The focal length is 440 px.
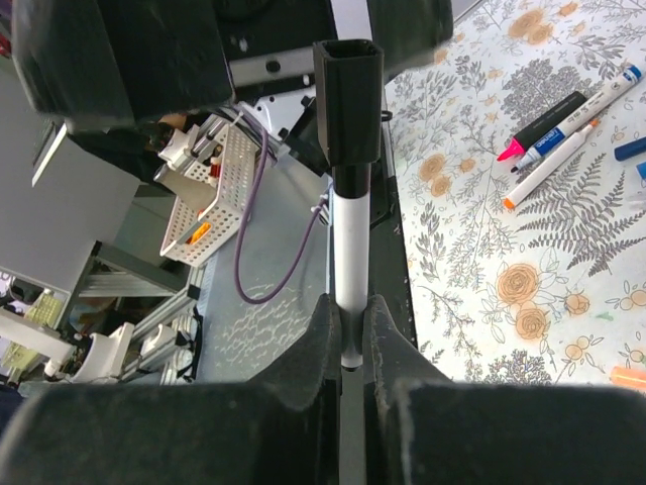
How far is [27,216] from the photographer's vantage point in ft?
7.064

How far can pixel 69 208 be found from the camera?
2.290 metres

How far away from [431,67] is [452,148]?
201 millimetres

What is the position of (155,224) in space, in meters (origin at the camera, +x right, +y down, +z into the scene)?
(-0.972, -0.103, 2.631)

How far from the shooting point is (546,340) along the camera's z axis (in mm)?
335

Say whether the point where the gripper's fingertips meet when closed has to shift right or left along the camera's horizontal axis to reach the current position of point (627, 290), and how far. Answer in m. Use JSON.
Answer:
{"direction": "right", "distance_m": 0.215}

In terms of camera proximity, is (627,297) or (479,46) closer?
(627,297)

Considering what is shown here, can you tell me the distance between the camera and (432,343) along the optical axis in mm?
418

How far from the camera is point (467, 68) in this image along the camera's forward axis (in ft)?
1.929

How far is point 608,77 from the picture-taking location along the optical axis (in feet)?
1.330

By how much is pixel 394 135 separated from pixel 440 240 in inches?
9.15

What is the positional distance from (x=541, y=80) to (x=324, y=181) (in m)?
0.367

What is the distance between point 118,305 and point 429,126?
2653mm

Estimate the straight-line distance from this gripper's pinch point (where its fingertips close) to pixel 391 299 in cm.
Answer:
34.8

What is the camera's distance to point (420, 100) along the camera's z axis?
63.7 cm

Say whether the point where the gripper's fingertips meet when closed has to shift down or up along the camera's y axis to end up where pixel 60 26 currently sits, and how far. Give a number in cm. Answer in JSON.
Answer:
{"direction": "up", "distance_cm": 7.0}

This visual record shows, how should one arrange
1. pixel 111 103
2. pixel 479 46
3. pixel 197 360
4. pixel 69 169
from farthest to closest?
pixel 69 169
pixel 197 360
pixel 479 46
pixel 111 103

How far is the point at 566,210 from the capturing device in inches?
14.71

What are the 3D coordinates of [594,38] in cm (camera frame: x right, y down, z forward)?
(28.8, -21.7, 44.2)

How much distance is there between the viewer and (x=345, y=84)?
3.39 inches

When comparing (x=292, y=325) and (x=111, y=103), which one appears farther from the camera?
(x=292, y=325)

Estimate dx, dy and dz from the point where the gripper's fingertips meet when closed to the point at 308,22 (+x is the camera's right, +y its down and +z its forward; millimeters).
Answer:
(-17, -114, 38)

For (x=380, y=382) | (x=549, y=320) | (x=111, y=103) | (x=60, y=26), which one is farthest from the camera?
(x=549, y=320)

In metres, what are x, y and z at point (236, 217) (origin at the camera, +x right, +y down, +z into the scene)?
(-0.168, -0.049, 0.874)

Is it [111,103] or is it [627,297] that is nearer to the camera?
[111,103]

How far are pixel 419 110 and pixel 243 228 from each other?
15.22 inches

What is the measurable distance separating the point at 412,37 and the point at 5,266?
95.28 inches
